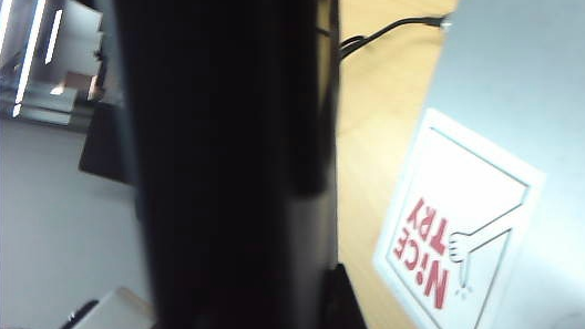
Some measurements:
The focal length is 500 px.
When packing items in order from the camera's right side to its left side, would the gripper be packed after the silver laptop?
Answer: yes
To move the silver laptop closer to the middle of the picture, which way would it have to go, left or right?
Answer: left
